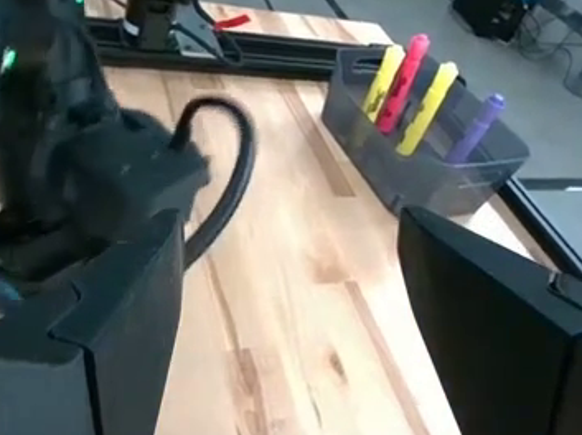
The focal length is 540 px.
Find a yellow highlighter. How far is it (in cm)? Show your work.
Pixel: (393, 55)
Opposite edges: (366, 116), (398, 46)
Size in the image = sqrt((398 - 366)^2 + (116 - 46)^2) = 77 px
Physical size: about 7.8 cm
Distance from the camera = focal length * physical size / size in the image = 540 * 7.8 / 77 = 54.7 cm
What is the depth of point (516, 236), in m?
0.547
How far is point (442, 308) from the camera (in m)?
0.088
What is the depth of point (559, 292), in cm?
6.9
